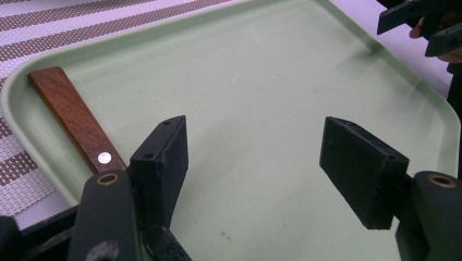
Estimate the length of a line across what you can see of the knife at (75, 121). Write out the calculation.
Physical span ≈ 1.4 cm
Endpoints: (65, 128), (90, 112)
Span in the image = sqrt((90 - 65)^2 + (128 - 112)^2) = 30 px
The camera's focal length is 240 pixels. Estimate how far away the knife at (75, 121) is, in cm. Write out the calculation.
Distance from the camera = focal length * physical span / span in the image = 240 * 1.4 / 30 = 11.2 cm
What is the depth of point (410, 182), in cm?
6.8
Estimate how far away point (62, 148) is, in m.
0.12
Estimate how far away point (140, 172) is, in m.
0.07
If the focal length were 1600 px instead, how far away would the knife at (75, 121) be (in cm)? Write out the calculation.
Distance from the camera = focal length * physical span / span in the image = 1600 * 1.4 / 30 = 74.7 cm
